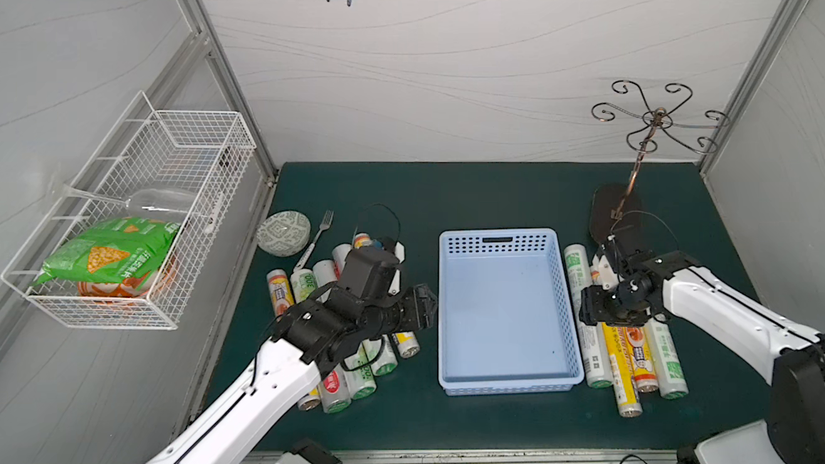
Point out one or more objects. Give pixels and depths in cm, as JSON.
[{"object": "grey patterned round bowl", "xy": [280, 234], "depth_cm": 106.4}, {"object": "black fork", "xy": [329, 216], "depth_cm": 111.4}, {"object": "clear plastic item in basket", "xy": [162, 204], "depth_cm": 63.7}, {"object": "bronze jewelry stand", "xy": [616, 207], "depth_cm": 109.6}, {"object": "green snack bag", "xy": [116, 256], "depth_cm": 55.0}]
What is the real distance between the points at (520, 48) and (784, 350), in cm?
75.4
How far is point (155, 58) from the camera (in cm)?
81.8
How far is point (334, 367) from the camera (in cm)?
53.0
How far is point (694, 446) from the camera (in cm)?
65.9
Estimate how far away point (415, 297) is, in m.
0.671
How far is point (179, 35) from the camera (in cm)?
89.0
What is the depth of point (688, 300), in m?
0.590
